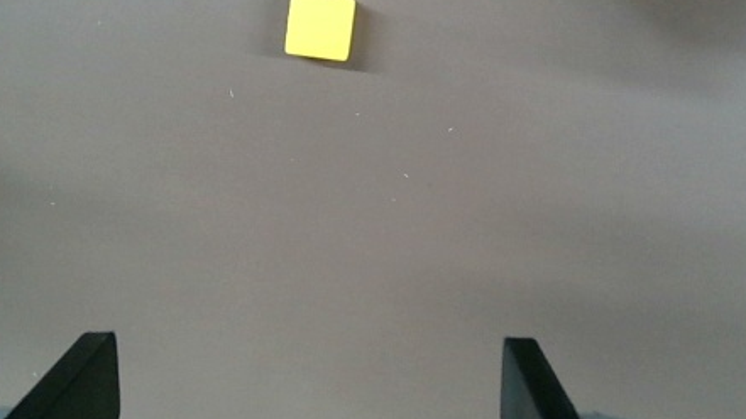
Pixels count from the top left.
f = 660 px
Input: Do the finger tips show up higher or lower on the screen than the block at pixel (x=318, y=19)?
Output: lower
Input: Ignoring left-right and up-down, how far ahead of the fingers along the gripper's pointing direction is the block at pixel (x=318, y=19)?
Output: 0.359 m
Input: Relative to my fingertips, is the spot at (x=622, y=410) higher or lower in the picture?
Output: lower
